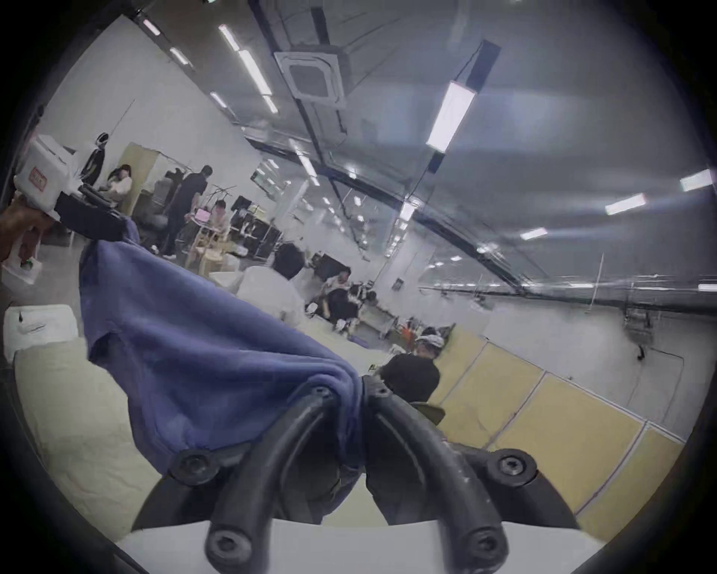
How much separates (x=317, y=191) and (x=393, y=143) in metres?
3.243

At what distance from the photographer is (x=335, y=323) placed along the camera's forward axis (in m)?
3.029

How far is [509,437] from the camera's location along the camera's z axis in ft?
3.345

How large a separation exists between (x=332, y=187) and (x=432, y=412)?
24.766 ft

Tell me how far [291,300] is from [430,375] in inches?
42.44

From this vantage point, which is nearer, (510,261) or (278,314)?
(278,314)

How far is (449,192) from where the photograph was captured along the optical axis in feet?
20.146

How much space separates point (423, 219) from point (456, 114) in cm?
415.3

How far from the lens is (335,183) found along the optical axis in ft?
23.181

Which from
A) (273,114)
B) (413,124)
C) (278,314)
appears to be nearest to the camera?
(278,314)

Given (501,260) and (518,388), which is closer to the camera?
(518,388)

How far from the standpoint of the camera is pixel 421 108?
136.35 inches

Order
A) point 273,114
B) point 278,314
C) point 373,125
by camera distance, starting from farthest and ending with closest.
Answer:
point 273,114
point 373,125
point 278,314

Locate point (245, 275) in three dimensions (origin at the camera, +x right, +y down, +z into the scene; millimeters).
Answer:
(-714, -75, 1208)

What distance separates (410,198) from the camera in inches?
250.63

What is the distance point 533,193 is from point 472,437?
5466mm

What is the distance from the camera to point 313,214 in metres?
7.232

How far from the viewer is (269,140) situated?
616.1 centimetres

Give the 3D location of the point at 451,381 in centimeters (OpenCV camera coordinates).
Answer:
(112.1, 114.1, 225.6)

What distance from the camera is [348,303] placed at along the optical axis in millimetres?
3108

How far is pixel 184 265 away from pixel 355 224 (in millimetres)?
5464

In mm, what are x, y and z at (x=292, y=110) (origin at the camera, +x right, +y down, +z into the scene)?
(-2172, -5814, 5121)

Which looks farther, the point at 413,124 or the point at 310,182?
the point at 310,182
